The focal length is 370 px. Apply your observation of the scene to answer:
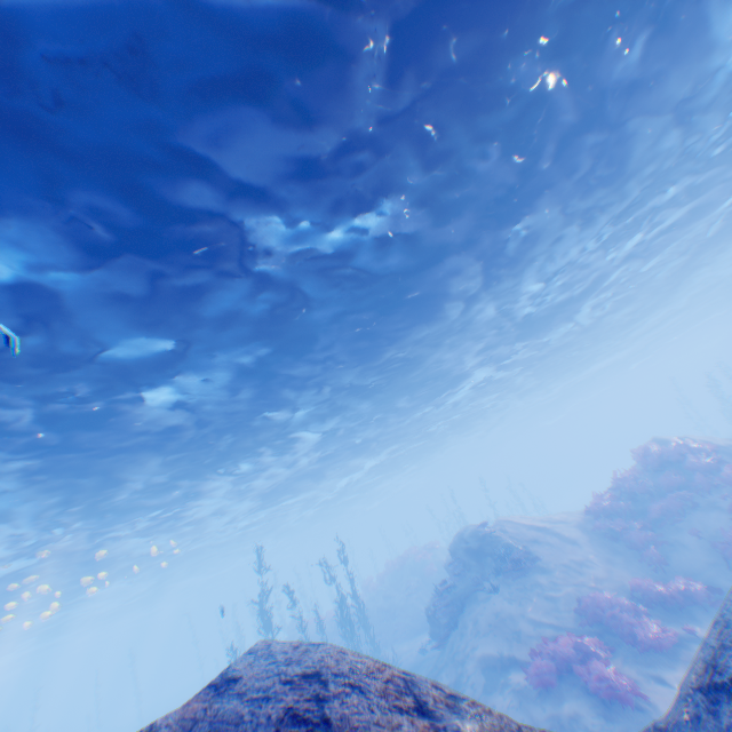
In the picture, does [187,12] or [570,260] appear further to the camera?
[570,260]

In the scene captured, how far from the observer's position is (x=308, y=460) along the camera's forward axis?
84.6 ft

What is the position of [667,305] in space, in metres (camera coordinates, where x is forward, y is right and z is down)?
(31.39, 25.85, -5.15)

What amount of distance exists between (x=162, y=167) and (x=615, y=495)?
21.8 meters

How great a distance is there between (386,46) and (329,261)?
15.7 ft

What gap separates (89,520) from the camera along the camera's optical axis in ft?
61.1

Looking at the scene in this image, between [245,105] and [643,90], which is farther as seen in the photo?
[643,90]

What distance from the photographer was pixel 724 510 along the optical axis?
46.2 ft

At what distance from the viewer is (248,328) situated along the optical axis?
11.0 m

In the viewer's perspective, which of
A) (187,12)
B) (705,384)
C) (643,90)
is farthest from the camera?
(705,384)

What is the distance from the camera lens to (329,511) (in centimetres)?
5353

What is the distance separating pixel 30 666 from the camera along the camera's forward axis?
61844 millimetres

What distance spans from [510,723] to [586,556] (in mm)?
14639

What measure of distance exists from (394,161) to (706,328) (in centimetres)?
6834

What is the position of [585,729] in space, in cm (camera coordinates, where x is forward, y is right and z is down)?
(909, 544, 902)

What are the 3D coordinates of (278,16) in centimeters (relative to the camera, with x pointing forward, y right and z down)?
(535, -128, -511)

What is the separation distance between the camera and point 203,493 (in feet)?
73.4

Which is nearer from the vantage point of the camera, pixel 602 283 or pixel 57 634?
pixel 602 283

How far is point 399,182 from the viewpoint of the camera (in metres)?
8.76

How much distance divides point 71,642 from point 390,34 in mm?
84792

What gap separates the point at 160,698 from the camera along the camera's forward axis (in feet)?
186

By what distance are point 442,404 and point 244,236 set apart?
22.3 metres

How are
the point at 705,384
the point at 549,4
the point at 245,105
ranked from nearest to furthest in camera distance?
1. the point at 245,105
2. the point at 549,4
3. the point at 705,384
